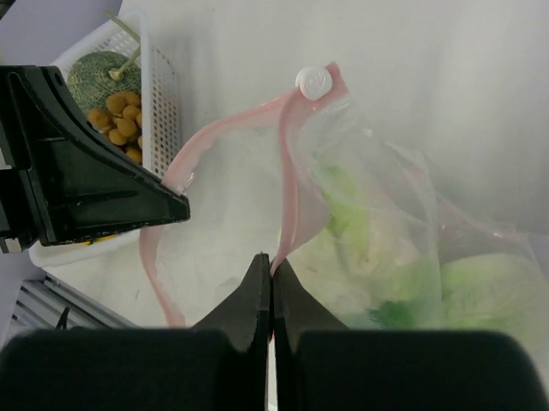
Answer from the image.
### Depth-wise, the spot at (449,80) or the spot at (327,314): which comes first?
The spot at (327,314).

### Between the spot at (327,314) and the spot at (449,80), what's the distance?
388 millimetres.

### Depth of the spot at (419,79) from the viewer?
414 millimetres.

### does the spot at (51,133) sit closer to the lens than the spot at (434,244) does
Yep.

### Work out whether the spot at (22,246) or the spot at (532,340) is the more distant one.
The spot at (532,340).

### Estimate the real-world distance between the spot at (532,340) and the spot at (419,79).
279 millimetres.

